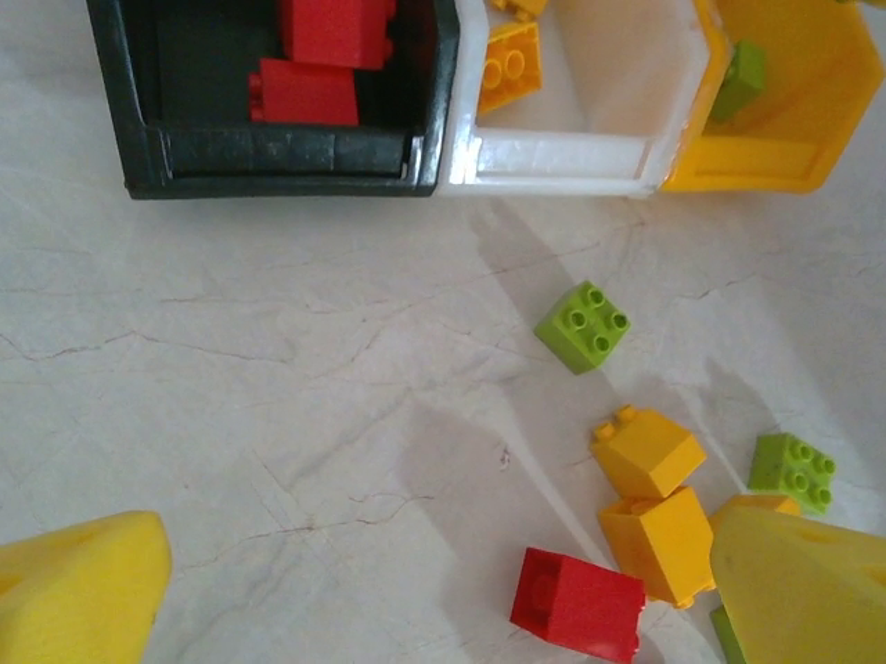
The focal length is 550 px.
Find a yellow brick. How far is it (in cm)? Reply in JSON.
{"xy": [647, 455], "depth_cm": 23.9}
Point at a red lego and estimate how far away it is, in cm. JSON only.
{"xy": [576, 605], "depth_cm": 20.7}
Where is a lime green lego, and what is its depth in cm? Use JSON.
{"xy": [583, 328], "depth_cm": 25.3}
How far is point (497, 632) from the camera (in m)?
0.23
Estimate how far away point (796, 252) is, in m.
0.34
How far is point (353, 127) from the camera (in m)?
0.21
